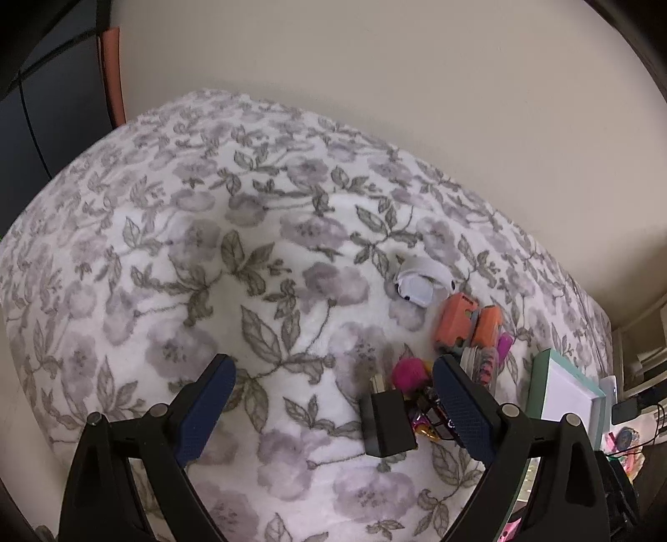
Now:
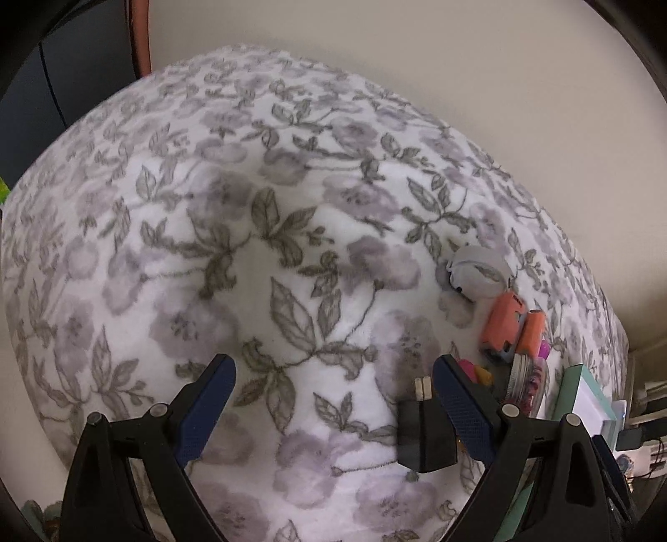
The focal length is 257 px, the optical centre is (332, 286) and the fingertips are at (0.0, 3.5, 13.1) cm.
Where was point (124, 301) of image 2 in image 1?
[122, 334]
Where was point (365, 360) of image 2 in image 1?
[325, 366]
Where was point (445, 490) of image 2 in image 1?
[420, 479]
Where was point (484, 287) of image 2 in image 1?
[432, 292]
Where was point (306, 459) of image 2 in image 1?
[283, 454]
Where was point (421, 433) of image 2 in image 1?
[377, 423]
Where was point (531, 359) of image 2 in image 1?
[482, 349]
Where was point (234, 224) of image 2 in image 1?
[208, 265]
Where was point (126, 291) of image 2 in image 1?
[123, 325]
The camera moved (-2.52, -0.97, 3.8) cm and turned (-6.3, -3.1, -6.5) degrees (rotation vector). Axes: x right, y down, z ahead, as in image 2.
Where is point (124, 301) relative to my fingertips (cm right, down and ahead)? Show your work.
Same point in image 1: (122, 334)
Lens distortion: too large to triangulate
Depth by eye ≈ 15.9 cm
Right of the camera ≈ -17.1 cm
Down from the camera ≈ 1.2 cm
Offset = (right, down, depth) - fingertips = (-17.1, 1.2, 15.9) - (0.0, 3.5, 13.1) = (-17.1, -2.3, 2.8) cm
Would the fingertips close on that exact spot? no
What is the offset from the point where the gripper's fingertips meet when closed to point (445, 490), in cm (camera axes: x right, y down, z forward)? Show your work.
Same point in image 1: (420, 479)
Lens distortion: too large to triangulate
Depth by eye ≈ 15.0 cm
Right of the camera ≈ 9.5 cm
Down from the camera ≈ 17.2 cm
Offset = (right, down, depth) - fingertips = (9.5, 17.2, 15.0) - (0.0, 3.5, 13.1) = (9.5, 13.7, 1.9) cm
Would the fingertips close on that exact spot? no
